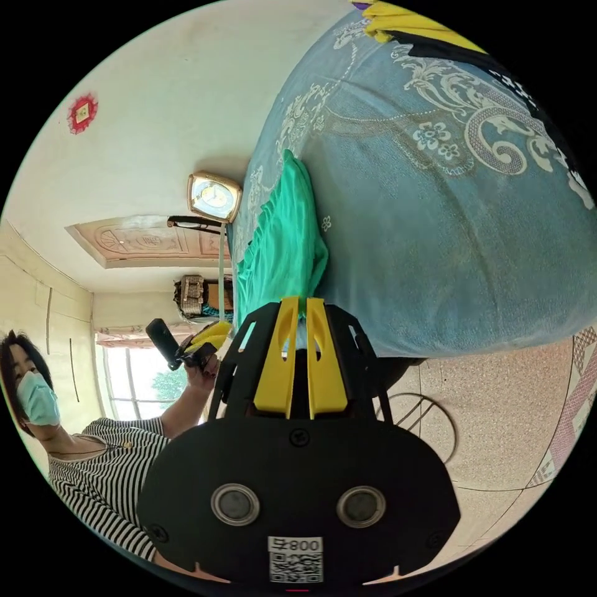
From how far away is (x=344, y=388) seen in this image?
0.215ft

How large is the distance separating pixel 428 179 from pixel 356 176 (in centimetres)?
11.3

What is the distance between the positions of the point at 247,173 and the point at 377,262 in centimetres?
116.1

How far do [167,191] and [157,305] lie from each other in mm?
2890

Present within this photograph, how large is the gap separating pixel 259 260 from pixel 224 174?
97.9 cm

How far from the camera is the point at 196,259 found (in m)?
2.399

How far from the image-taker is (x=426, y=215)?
12.6cm

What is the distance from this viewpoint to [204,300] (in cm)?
274.5

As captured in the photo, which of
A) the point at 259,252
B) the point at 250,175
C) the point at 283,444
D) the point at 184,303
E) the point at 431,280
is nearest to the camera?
the point at 283,444

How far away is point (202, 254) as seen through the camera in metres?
2.289

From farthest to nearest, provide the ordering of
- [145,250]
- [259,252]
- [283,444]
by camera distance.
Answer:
[145,250] → [259,252] → [283,444]

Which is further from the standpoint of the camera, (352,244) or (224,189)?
(224,189)

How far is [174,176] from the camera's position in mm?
876

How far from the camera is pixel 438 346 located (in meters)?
0.137

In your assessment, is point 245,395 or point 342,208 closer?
point 245,395

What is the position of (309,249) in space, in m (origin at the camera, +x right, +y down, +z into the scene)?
(0.016, -0.078, 0.244)

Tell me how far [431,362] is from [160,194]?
211.7 cm

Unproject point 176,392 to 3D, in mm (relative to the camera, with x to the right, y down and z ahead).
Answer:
(-2658, 1953, 2960)

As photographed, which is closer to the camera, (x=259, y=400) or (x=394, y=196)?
(x=259, y=400)

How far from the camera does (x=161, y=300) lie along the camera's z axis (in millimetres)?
2999

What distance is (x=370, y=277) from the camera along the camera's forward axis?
196 millimetres

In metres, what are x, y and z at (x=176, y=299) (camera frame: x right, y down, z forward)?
(-2.042, -0.067, 2.510)

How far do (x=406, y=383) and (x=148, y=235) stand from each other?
2746mm
